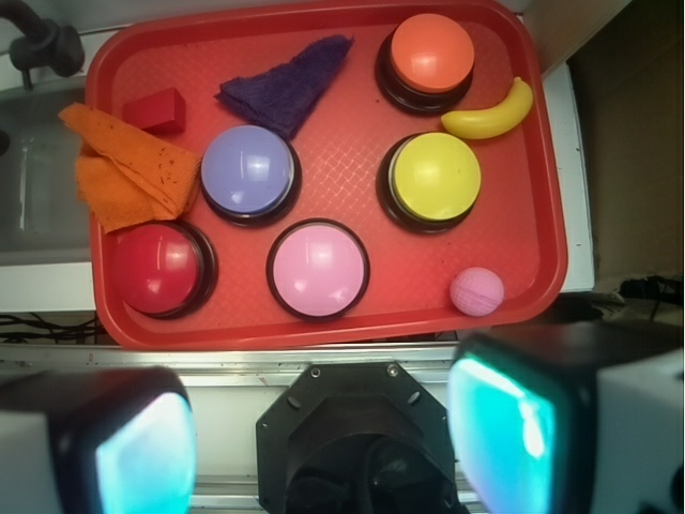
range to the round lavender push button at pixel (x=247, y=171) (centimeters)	28
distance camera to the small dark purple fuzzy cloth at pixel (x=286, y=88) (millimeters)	299
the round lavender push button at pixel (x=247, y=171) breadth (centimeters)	8
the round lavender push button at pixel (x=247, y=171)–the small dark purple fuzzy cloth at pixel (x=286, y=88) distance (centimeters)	9
